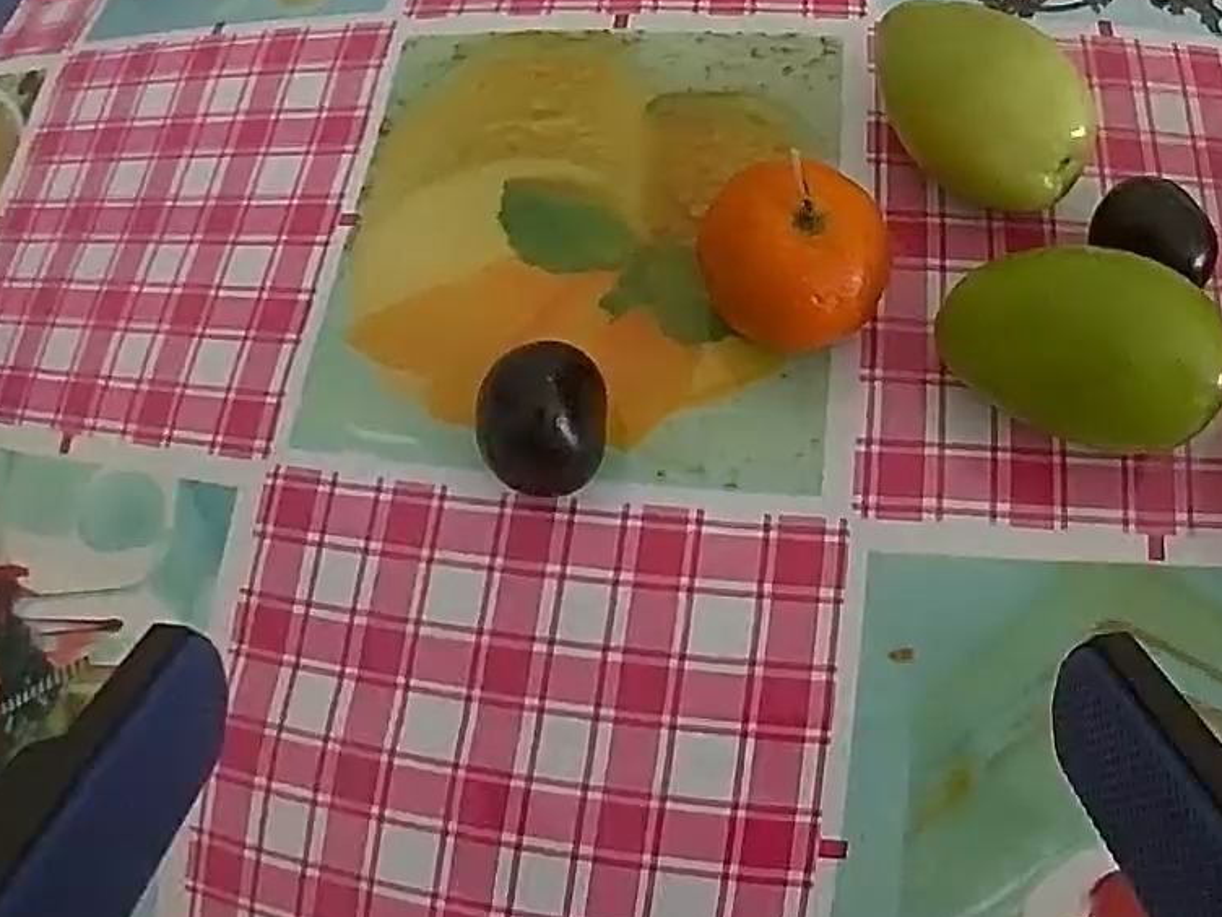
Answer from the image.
Q: Suppose a toss meant for the orange near (x=790, y=241) hit the dark round plum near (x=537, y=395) instead. Did it go wide to the left or right of the target, as seen by the camera?
A: left
Q: If a caption for this image read 'the orange near (x=790, y=241) is on the left, the dark round plum is on the right', would the caption contain an error?
A: yes
